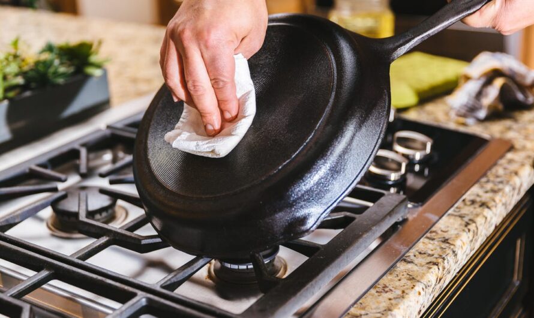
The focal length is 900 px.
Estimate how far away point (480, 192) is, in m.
1.192
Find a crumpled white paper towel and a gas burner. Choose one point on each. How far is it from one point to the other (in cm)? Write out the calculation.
Crumpled white paper towel: at (228, 132), depth ≈ 98.8 cm
Gas burner: at (93, 212), depth ≈ 111.3 cm
Offset in the image plane ≈ 19.7 cm
Depth offset = 111.3 − 98.8 = 12.5 cm
Distance = √(offset in the image plane² + depth offset²) = √(19.7² + 12.5²) = 23.3 cm
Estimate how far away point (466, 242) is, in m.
1.076
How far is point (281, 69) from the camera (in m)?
1.056
